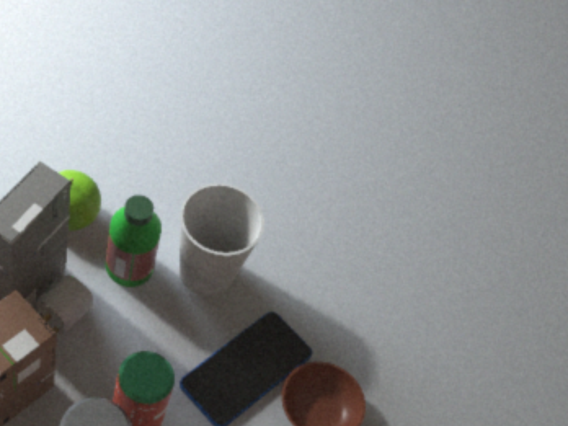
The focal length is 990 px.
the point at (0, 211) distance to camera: 91.2 cm
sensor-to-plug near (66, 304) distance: 101.6 cm
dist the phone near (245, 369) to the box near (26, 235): 28.6 cm
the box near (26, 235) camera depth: 92.3 cm
